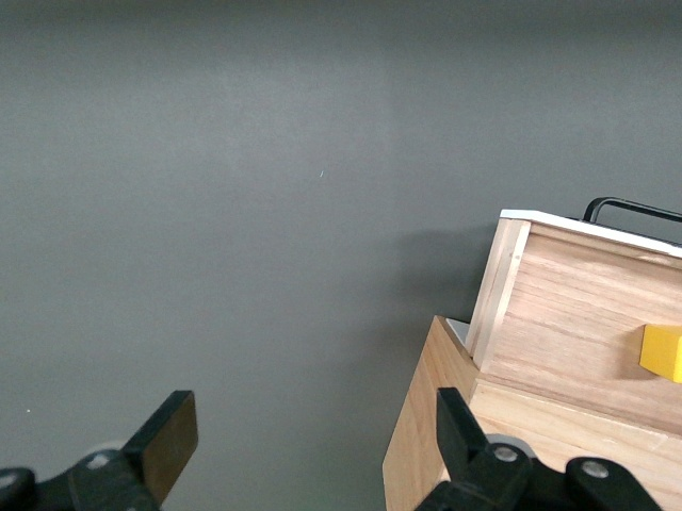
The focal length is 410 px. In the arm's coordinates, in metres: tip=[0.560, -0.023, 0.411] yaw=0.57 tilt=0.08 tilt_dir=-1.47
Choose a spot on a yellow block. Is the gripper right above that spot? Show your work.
Yellow block: pixel (662, 345)
Spot straight below the gripper: (347, 257)
Offset right in the image ≈ 0.335 m
Offset up in the image ≈ -0.077 m
Image right, in the arm's axes = (cos(yaw), sin(yaw)) = (cos(0.57), sin(0.57)) = (0.842, 0.540)
Image up, in the arm's axes = (-sin(yaw), cos(yaw)) = (-0.540, 0.842)
Move = offset right × image right + offset up × image up = 0.335 × (0.842, 0.540) + (-0.077) × (-0.540, 0.842) = (0.324, 0.116) m
New position = tip + move = (0.560, -0.023) + (0.324, 0.116) = (0.884, 0.093) m
Distance to move = √(0.324² + 0.116²) = 0.344 m
Lined up (within 0.02 m)? 0.344 ≥ 0.02, so no
